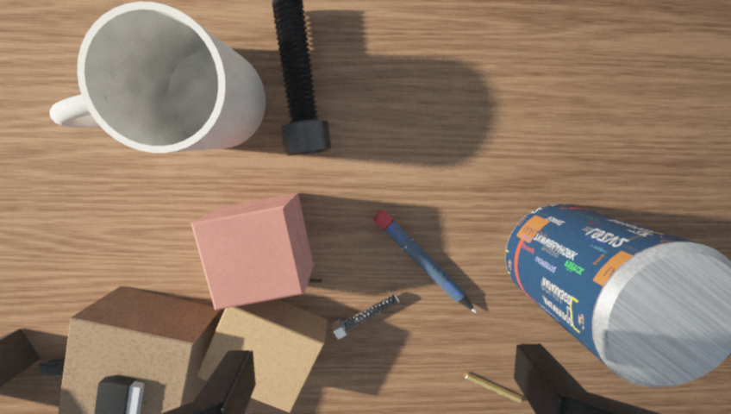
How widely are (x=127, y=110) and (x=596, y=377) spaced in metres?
0.381

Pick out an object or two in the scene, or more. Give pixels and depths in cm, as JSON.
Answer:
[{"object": "plug", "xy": [119, 396], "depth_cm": 22.3}, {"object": "can", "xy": [627, 291], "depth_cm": 16.7}, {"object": "box", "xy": [274, 346], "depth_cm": 24.7}, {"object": "mug", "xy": [162, 84], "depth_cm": 23.7}, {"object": "pen", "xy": [422, 259], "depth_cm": 26.5}, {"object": "bolt", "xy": [362, 316], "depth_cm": 27.3}]

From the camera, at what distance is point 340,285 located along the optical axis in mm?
278

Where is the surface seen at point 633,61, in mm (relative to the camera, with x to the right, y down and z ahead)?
(186, -101, 256)

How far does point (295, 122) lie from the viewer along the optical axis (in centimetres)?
23.2

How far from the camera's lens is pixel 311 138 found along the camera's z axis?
22.8 cm

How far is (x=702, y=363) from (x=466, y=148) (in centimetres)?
17.0

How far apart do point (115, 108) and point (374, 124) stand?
15.1 cm

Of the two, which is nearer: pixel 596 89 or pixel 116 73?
pixel 116 73

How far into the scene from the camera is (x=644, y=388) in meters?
0.303

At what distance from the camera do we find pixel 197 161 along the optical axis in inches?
10.14

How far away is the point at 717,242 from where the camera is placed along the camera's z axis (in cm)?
28.2

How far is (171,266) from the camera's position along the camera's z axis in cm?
27.0

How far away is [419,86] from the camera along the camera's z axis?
0.254 meters

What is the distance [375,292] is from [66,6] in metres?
0.282

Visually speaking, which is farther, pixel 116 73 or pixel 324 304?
pixel 324 304

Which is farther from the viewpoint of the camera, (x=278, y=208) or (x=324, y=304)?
(x=324, y=304)

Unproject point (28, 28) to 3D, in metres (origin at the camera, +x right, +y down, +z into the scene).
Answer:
(-0.218, -0.116, 0.239)
